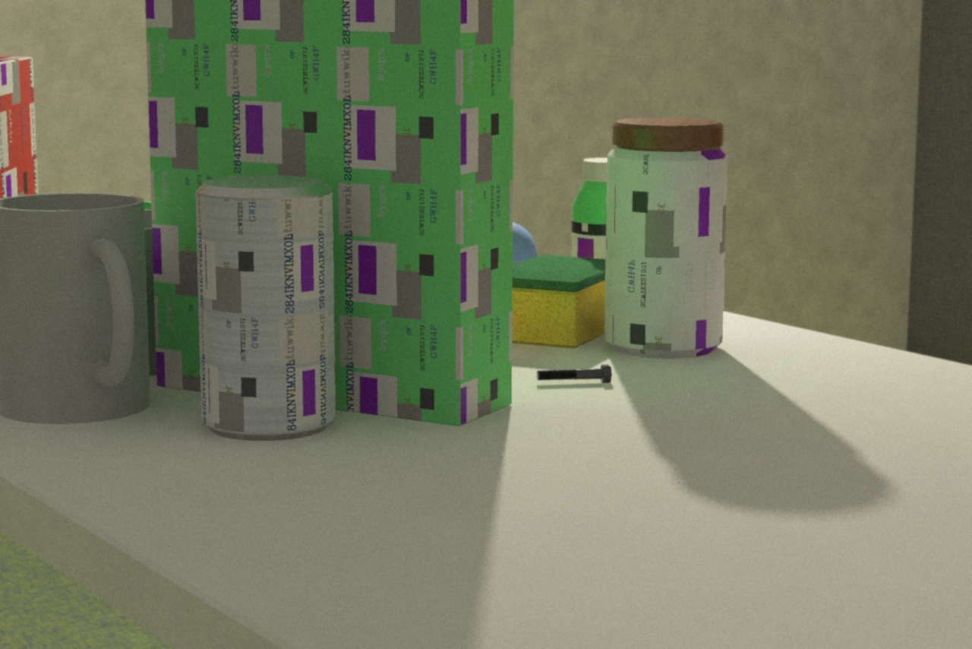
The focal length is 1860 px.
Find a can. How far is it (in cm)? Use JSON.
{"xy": [266, 306], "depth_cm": 88.2}
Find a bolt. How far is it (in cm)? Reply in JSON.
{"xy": [577, 374], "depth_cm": 102.5}
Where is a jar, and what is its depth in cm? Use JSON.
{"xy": [665, 237], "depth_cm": 107.5}
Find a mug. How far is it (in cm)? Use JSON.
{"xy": [73, 308], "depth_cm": 92.1}
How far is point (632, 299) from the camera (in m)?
1.089
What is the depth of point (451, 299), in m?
0.918
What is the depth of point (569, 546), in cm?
73.3
